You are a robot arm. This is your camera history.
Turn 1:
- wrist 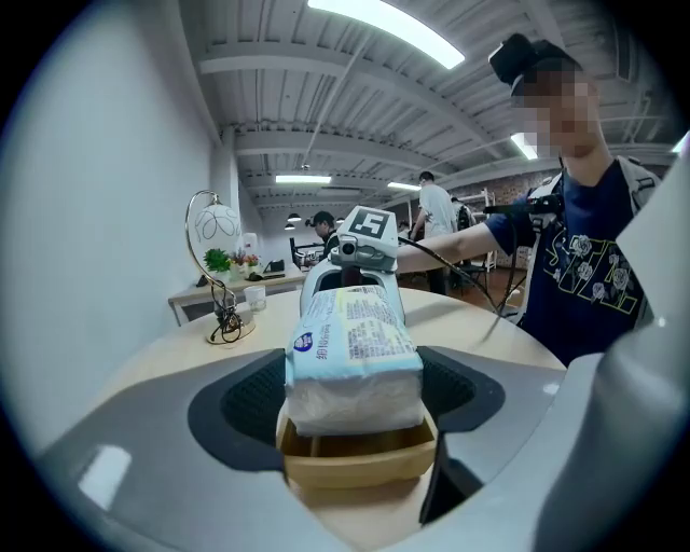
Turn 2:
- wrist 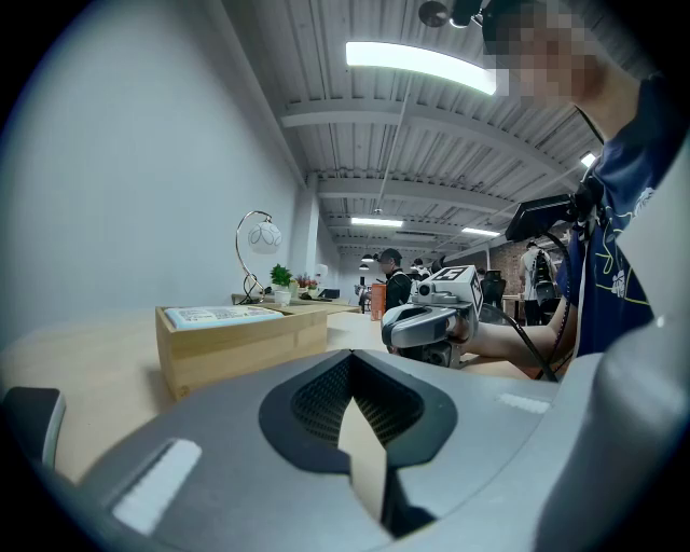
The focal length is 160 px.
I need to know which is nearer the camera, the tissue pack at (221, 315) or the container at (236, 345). container
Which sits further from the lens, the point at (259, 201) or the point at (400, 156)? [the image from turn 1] point at (259, 201)
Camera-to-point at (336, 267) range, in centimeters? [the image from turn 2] 509
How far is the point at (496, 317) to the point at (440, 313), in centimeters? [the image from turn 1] 16
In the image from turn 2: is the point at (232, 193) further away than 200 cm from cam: No
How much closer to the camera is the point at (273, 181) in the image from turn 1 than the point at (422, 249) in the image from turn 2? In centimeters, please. 92
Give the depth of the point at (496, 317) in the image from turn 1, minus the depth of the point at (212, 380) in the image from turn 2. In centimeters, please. 24
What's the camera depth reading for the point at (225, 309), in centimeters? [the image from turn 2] 17
